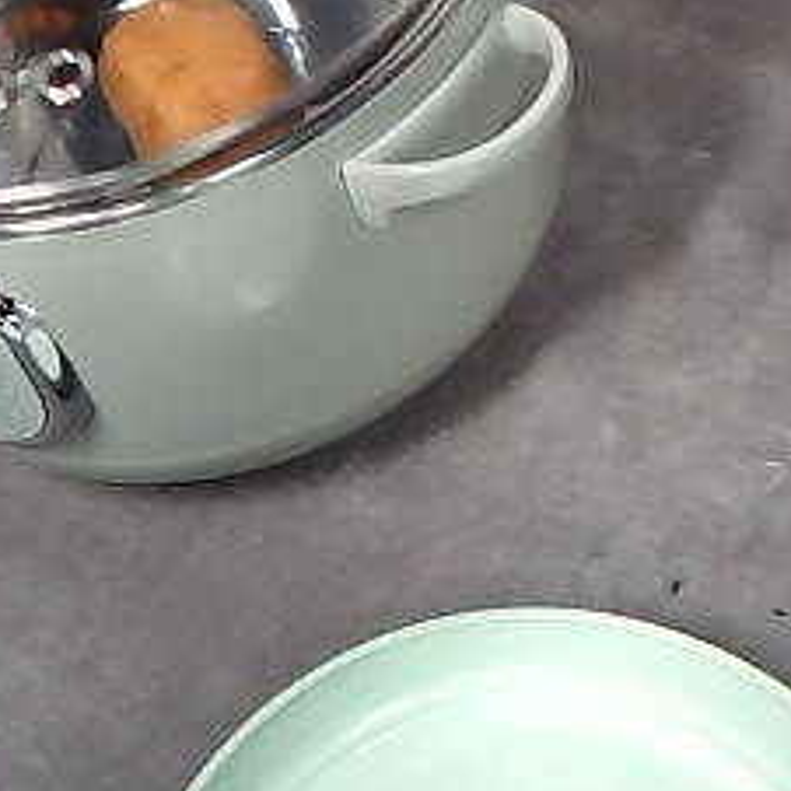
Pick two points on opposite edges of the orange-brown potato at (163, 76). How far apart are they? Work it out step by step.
Actual size ≈ 5.3 cm
Edges: (110, 103), (257, 29)
Apparent size = sqrt((257 - 110)^2 + (103 - 29)^2) = 165 px
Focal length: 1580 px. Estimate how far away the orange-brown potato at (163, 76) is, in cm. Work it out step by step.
Distance from the camera = focal length * actual size / apparent size = 1580 * 5.3 / 165 = 50.8 cm
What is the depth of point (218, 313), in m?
0.428
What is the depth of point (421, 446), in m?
0.498
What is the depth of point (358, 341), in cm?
45.2
